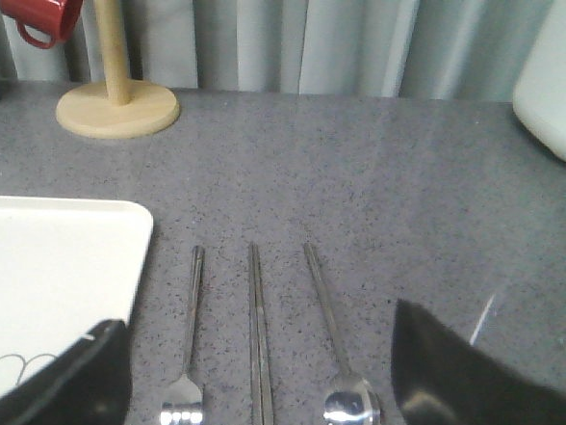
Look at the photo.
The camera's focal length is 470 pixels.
<question>What is the depth gap between the gripper fingertips and the fork seen at (182,404), along the approach direction only?</question>
<answer>About 0.135 m.</answer>
<question>How much reach is still needed along the approach axis to get level with the spoon?</question>
<answer>Estimated 0.141 m.</answer>
<question>The spoon, left of the hand or right of it?</question>
<answer>Hmm, right.</answer>
<question>Must the jaws be moved left so they line up with the fork seen at (182,404)?</question>
<answer>yes</answer>
